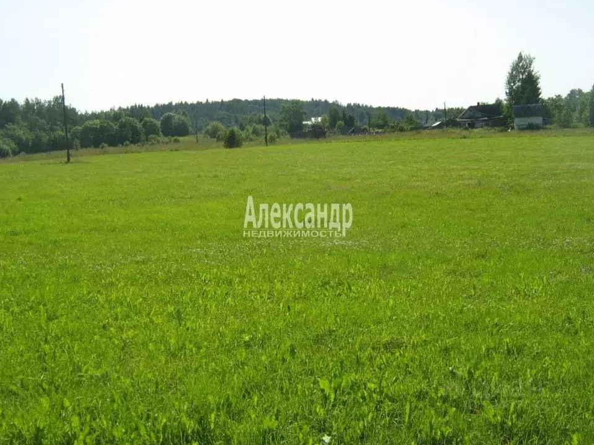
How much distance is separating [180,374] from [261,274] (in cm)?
407

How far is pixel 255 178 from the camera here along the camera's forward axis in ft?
97.0

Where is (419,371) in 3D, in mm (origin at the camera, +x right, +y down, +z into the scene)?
(1322, 1615, 5148)

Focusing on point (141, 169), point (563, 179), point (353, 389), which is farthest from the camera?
point (141, 169)

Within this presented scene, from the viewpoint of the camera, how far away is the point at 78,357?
561cm

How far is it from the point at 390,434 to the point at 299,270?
5295 millimetres

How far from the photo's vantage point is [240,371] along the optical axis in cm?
521

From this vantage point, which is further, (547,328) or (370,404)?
(547,328)

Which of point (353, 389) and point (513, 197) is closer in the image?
point (353, 389)

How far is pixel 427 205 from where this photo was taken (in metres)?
17.7

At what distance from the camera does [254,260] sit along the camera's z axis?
10208 mm

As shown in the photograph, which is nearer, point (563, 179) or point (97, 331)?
point (97, 331)

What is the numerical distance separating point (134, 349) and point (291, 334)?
1.97m

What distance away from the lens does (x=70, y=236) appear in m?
13.8

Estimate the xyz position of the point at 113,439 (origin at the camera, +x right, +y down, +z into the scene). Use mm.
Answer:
(-1596, 1890, 4143)

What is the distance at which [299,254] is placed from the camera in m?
10.9

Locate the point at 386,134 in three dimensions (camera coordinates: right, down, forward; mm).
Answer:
(14842, -14683, 78615)

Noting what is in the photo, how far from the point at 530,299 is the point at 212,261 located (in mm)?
6253

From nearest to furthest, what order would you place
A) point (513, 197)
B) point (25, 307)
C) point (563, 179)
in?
point (25, 307)
point (513, 197)
point (563, 179)

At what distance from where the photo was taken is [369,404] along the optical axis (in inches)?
180

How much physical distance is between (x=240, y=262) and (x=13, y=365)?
16.8ft

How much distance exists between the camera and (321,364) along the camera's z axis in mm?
5395

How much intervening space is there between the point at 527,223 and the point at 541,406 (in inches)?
406
